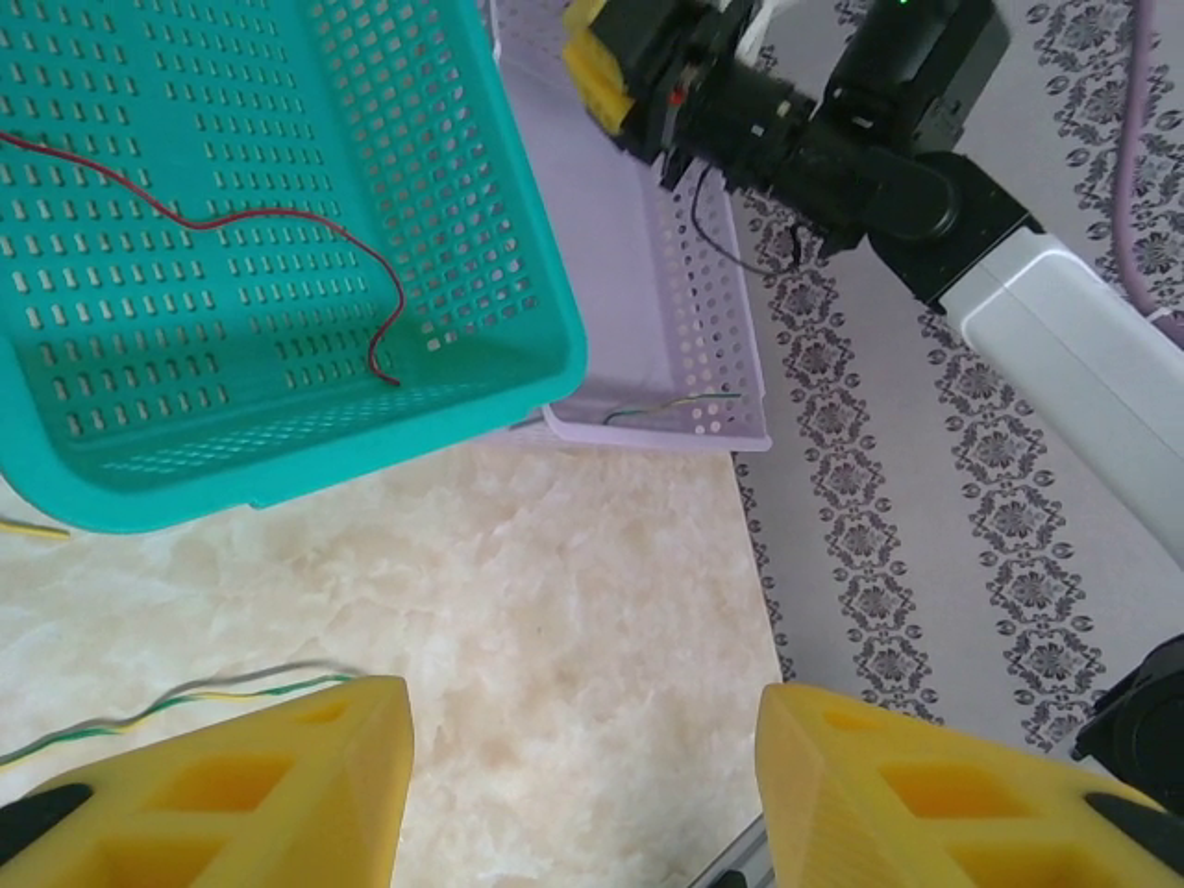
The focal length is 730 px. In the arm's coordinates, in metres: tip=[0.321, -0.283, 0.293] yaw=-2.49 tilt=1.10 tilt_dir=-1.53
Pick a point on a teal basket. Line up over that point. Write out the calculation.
Teal basket: at (187, 380)
Where the gripper would land: (20, 718)
Error right in the picture ≈ 0.028 m
Error up in the picture ≈ 0.146 m
Picture right, in the arm's axes = (cos(yaw), sin(yaw)) = (cos(-2.49), sin(-2.49)) = (-0.795, -0.606)
Picture up, in the arm's axes = (-sin(yaw), cos(yaw)) = (0.606, -0.795)
Move = error right × picture right + error up × picture up = 0.028 × (-0.795, -0.606) + 0.146 × (0.606, -0.795) = (0.066, -0.133) m
Target = tip + move = (0.321, -0.283) + (0.066, -0.133) = (0.387, -0.416) m
Distance to move = √(0.066² + (-0.133)²) = 0.148 m
Lined up to begin with (within 0.02 m)? 0.148 ≥ 0.02, so no
